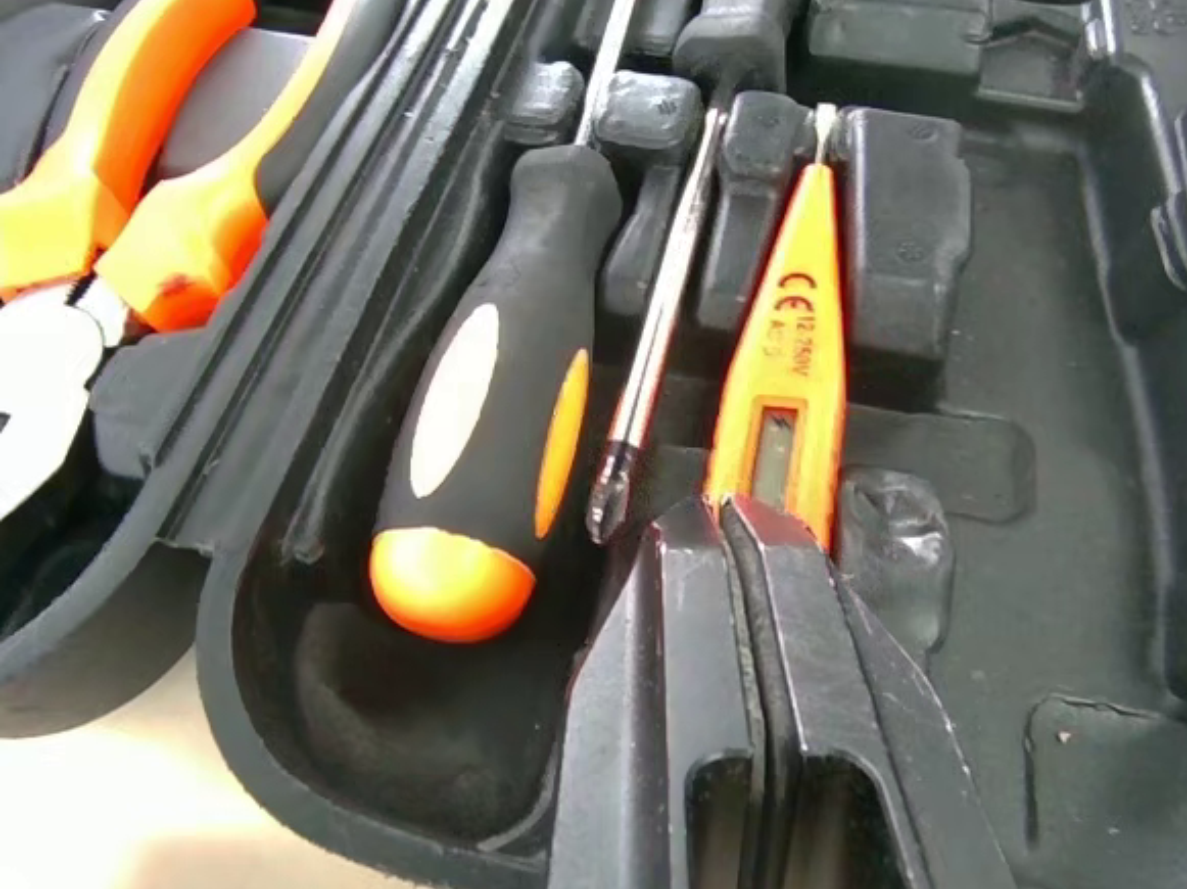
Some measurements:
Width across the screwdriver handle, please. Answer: 23 mm.
